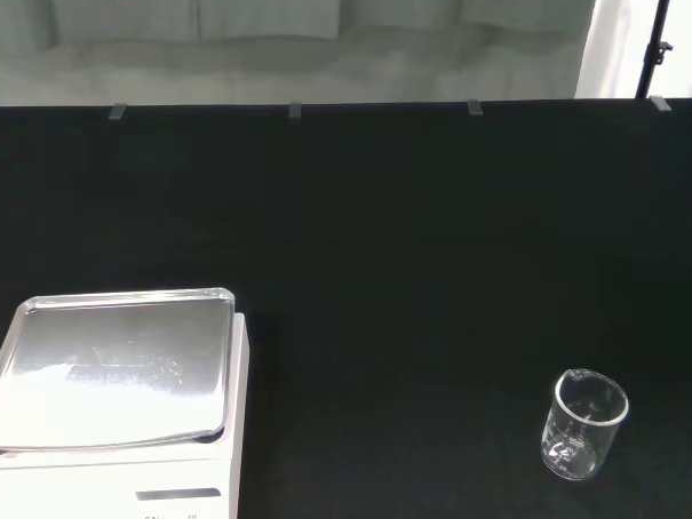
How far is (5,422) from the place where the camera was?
0.524 metres

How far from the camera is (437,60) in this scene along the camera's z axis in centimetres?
131.9

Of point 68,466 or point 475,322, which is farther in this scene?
point 475,322

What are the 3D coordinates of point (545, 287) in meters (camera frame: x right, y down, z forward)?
(0.212, 0.030, 0.749)

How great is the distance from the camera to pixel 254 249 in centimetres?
79.6

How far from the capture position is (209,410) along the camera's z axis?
53.3cm

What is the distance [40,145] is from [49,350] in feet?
1.592

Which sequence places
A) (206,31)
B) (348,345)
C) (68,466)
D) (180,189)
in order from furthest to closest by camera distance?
(206,31)
(180,189)
(348,345)
(68,466)

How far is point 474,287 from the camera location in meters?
0.749

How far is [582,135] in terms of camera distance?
0.998m

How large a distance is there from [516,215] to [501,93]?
59.9cm

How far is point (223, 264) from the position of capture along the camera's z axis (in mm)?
776

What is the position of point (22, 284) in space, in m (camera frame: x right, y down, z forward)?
(-0.345, 0.026, 0.749)

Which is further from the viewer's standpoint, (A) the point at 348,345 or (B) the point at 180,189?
(B) the point at 180,189

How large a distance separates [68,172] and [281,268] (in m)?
0.349

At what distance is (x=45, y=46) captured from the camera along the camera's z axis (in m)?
1.230

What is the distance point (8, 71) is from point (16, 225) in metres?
0.570
